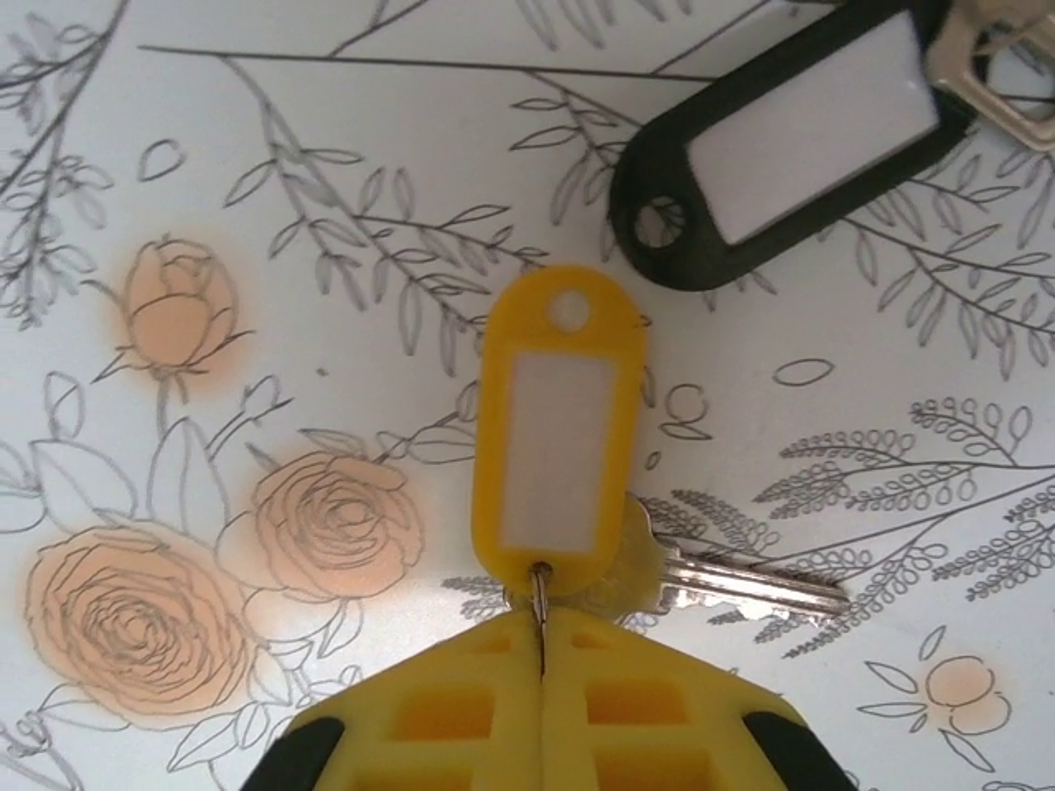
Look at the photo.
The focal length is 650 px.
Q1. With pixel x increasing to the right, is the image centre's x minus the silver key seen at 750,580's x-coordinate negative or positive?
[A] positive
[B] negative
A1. B

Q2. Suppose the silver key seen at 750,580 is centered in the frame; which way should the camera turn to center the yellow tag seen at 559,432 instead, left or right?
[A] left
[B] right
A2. A

